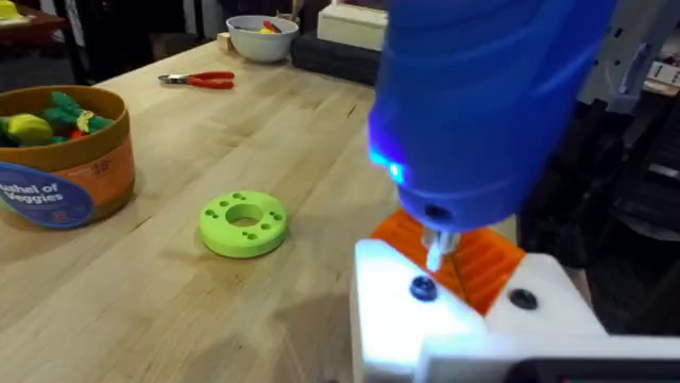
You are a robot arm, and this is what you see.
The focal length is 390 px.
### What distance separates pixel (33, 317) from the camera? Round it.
30 cm

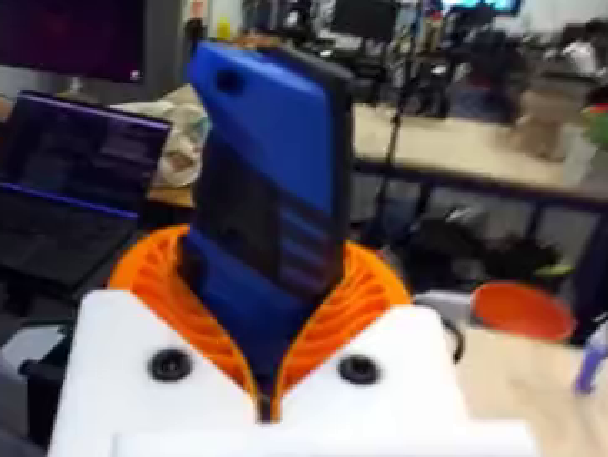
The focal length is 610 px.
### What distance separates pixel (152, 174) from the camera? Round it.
98 cm

